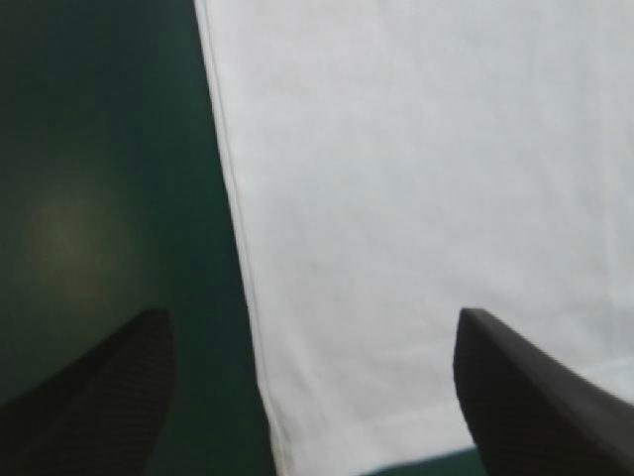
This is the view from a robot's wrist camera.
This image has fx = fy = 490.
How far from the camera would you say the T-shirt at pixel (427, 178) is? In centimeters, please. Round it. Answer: 21 cm.
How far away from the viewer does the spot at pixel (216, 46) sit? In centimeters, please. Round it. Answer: Depth: 20 cm.
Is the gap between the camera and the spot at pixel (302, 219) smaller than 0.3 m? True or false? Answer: true
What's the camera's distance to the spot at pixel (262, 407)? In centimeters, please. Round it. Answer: Roughly 21 cm.
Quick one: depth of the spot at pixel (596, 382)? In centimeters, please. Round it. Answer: Estimated at 23 cm.
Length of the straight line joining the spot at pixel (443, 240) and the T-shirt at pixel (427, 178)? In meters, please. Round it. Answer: Around 0.03 m, point to point.
